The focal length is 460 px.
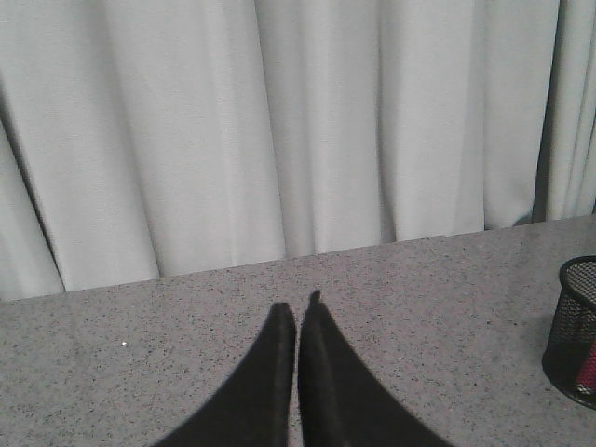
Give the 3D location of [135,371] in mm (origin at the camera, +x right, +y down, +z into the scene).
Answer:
(-150, 153, 426)

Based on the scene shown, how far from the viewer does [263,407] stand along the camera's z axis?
69 millimetres

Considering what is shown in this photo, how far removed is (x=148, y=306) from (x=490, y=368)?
13.90 inches

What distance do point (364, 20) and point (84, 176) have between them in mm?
345

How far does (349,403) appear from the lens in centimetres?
7.1

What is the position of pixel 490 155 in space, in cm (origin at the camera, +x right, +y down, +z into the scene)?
(26.7, -7.0, 64.3)

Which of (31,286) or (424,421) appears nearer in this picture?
(424,421)

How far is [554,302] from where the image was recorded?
0.500 metres

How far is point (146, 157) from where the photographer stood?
0.532 m

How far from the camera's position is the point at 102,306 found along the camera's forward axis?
20.26 inches

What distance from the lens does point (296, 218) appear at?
60.3cm

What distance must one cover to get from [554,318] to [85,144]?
0.473 m

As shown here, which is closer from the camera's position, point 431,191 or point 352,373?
point 352,373

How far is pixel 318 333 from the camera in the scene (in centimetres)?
9.4

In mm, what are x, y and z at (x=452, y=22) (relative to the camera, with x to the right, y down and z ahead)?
(168, -199, 505)

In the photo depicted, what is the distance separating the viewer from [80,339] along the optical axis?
0.467 m

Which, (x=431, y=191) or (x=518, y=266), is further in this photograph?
(x=431, y=191)

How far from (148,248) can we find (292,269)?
176 mm

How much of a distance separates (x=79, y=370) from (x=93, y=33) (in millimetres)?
319

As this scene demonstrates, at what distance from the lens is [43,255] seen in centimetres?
51.9

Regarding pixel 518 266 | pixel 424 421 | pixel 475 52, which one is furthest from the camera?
pixel 518 266

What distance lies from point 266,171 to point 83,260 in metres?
0.233

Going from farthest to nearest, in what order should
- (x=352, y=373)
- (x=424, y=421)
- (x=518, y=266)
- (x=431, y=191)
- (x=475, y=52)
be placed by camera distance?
(x=431, y=191)
(x=518, y=266)
(x=475, y=52)
(x=424, y=421)
(x=352, y=373)
